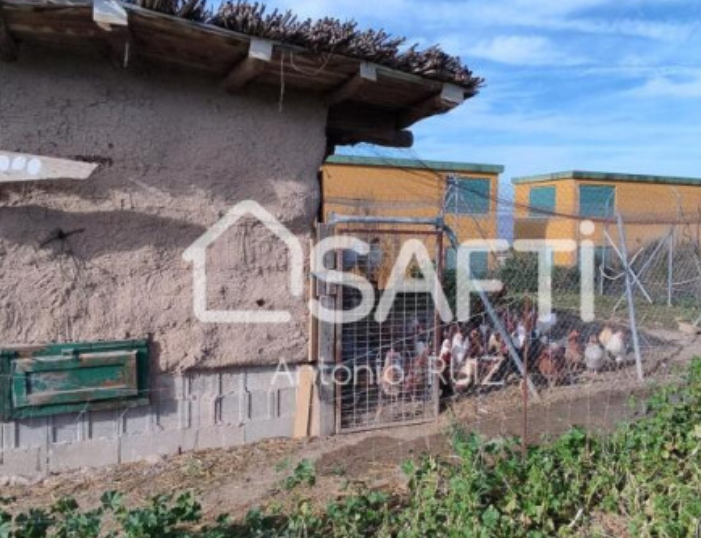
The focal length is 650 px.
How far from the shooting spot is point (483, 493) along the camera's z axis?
338 cm

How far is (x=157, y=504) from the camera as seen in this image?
9.95 feet

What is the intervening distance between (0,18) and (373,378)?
12.2 ft

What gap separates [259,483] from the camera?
14.2 feet

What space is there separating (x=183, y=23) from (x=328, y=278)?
218cm

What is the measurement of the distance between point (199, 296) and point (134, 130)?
1.28 meters

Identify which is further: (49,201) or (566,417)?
(566,417)

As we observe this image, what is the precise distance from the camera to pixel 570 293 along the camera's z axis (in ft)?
33.3

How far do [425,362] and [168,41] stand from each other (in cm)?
336

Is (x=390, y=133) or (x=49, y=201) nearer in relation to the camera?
(x=49, y=201)

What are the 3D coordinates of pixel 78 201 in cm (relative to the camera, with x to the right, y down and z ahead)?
(-187, -46, 457)

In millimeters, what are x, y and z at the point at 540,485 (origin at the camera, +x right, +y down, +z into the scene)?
(1023, 1167, 3392)

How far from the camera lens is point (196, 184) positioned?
4.90 m

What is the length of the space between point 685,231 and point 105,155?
43.1 ft

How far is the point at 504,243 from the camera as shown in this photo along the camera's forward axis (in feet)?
23.4

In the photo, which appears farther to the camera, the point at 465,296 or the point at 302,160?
the point at 465,296

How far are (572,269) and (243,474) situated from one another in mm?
8747

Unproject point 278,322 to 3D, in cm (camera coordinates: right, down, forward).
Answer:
(-58, 43, 526)

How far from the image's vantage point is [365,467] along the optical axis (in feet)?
15.0

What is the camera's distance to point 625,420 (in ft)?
14.5

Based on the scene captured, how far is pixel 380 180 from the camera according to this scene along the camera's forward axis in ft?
51.6

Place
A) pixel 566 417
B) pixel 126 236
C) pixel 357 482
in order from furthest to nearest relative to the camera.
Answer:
pixel 566 417 → pixel 126 236 → pixel 357 482

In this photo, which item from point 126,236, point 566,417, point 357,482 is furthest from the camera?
point 566,417
